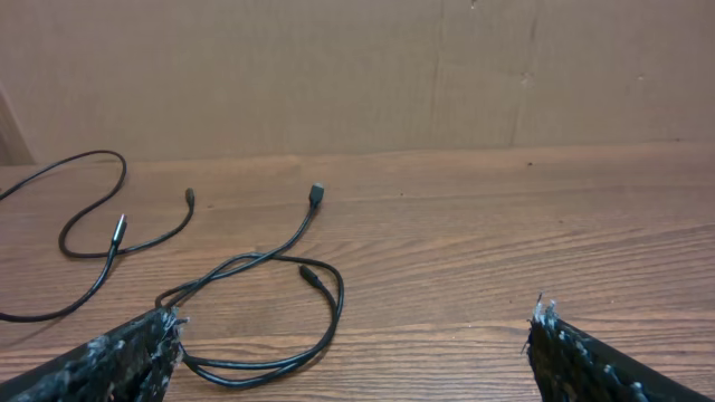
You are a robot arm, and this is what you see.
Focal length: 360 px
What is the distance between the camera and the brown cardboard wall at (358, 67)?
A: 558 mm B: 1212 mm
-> A
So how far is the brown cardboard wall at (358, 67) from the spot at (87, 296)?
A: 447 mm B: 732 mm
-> A
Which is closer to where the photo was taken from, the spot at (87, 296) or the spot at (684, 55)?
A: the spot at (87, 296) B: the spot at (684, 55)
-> A
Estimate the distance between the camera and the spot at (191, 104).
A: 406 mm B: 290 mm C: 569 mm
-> C
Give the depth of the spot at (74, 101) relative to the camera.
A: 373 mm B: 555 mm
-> B
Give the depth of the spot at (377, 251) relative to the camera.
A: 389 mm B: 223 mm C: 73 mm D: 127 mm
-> A
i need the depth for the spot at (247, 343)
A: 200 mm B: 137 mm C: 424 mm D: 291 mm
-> D
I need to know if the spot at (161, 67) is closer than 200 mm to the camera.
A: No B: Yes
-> A
